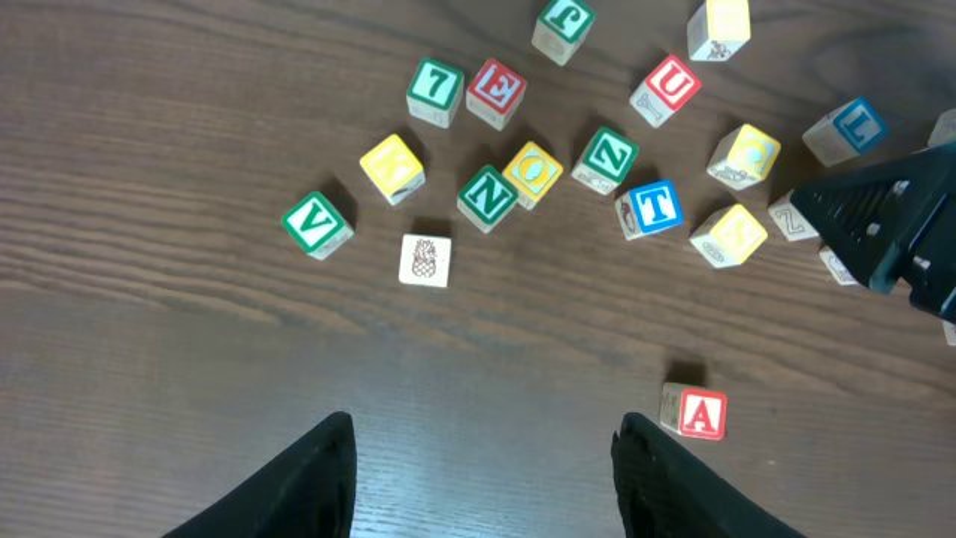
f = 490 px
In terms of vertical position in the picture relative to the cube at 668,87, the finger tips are further down.
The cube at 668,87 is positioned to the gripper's right.
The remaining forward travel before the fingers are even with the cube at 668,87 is 0.275 m.
